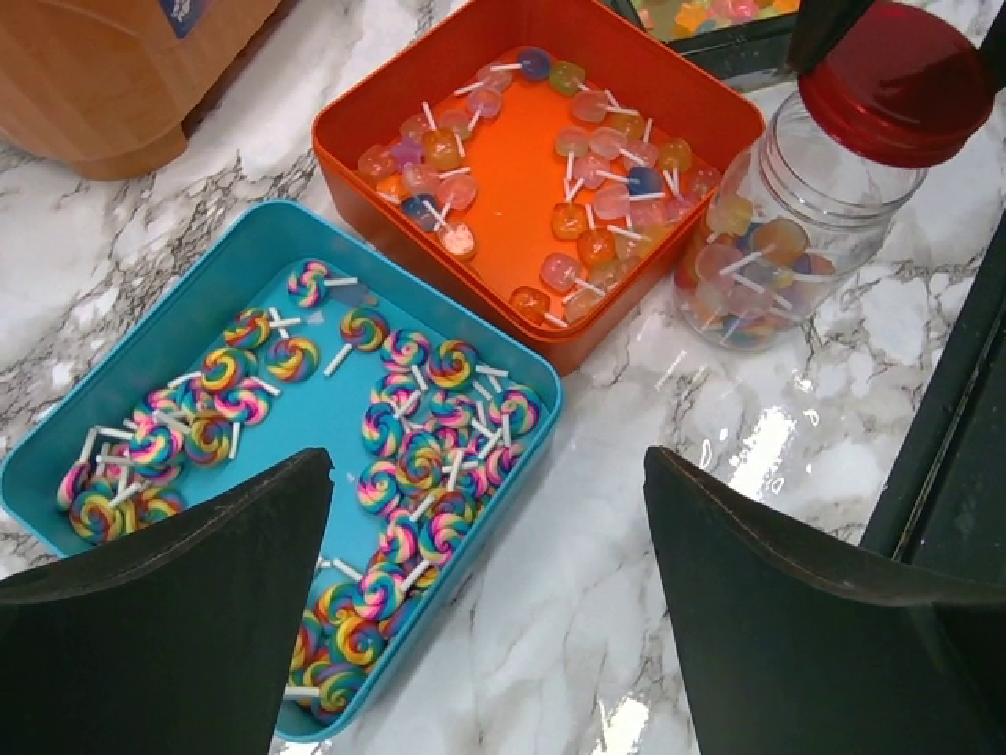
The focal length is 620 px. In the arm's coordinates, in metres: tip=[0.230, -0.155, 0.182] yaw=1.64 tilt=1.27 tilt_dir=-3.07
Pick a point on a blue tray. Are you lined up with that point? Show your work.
Blue tray: pixel (242, 274)
Spot straight below the gripper: (498, 552)
Gap right in the image ~ -0.134 m
Gap up in the image ~ 0.139 m
Image right, in the arm's axes = (cos(yaw), sin(yaw)) = (cos(1.64), sin(1.64)) = (-0.069, 0.998)
Image up, in the arm's axes = (-sin(yaw), cos(yaw)) = (-0.998, -0.069)
Move = gap right * image right + gap up * image up = -0.134 * (-0.069, 0.998) + 0.139 * (-0.998, -0.069) = (-0.129, -0.143) m
Goal = tip + move = (0.230, -0.155) + (-0.129, -0.143) = (0.101, -0.298) m
Length of the move = sqrt((-0.129)**2 + (-0.143)**2) = 0.193 m
Lined up (within 0.02 m)? 0.193 >= 0.02, so no
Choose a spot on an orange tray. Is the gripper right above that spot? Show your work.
Orange tray: pixel (514, 164)
Spot straight below the gripper: (498, 552)
Gap right in the image ~ 0.011 m
Gap up in the image ~ 0.232 m
Image right, in the arm's axes = (cos(yaw), sin(yaw)) = (cos(1.64), sin(1.64)) = (-0.069, 0.998)
Image up, in the arm's axes = (-sin(yaw), cos(yaw)) = (-0.998, -0.069)
Move = gap right * image right + gap up * image up = 0.011 * (-0.069, 0.998) + 0.232 * (-0.998, -0.069) = (-0.232, -0.005) m
Goal = tip + move = (0.230, -0.155) + (-0.232, -0.005) = (-0.002, -0.160) m
Length of the move = sqrt((-0.232)**2 + (-0.005)**2) = 0.232 m
Lined up (within 0.02 m)? 0.232 >= 0.02, so no
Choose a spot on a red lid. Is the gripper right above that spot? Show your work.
Red lid: pixel (903, 90)
Spot straight below the gripper: (498, 552)
Gap right in the image ~ 0.138 m
Gap up in the image ~ 0.127 m
Image right, in the arm's axes = (cos(yaw), sin(yaw)) = (cos(1.64), sin(1.64)) = (-0.069, 0.998)
Image up, in the arm's axes = (-sin(yaw), cos(yaw)) = (-0.998, -0.069)
Move = gap right * image right + gap up * image up = 0.138 * (-0.069, 0.998) + 0.127 * (-0.998, -0.069) = (-0.136, 0.129) m
Goal = tip + move = (0.230, -0.155) + (-0.136, 0.129) = (0.094, -0.026) m
Length of the move = sqrt((-0.136)**2 + 0.129**2) = 0.187 m
Lined up (within 0.02 m)? 0.187 >= 0.02, so no
